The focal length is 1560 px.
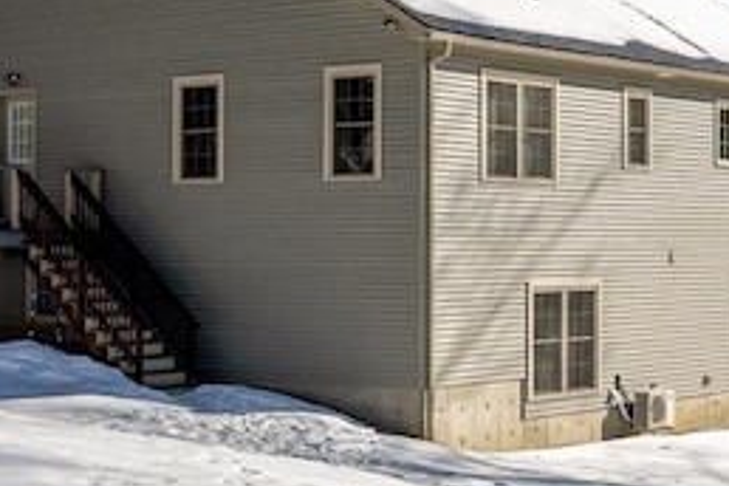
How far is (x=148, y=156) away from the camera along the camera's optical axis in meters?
20.2

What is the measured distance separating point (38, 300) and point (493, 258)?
6633 mm

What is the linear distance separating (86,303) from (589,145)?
644 cm

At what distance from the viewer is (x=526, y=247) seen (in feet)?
61.6

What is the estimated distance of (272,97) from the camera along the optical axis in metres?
18.9

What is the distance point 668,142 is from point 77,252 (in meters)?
7.81

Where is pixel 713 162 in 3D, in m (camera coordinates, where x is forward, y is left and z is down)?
(21.78, -4.93, -1.14)

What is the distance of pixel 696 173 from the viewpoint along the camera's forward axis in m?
21.4

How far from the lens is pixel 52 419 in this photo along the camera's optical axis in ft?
51.1

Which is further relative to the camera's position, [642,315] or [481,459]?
[642,315]

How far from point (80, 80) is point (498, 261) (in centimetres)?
632

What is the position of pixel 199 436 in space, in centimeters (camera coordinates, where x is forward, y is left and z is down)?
(1596, 163, 193)

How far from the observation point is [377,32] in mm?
17854

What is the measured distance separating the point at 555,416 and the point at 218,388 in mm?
4049

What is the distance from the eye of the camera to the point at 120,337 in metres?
19.0

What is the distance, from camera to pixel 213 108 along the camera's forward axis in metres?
19.6

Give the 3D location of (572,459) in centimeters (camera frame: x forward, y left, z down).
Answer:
(1788, -238, 249)

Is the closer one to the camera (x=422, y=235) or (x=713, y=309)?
(x=422, y=235)

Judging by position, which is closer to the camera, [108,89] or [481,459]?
[481,459]

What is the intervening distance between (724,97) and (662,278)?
3025mm

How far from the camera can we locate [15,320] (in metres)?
21.8
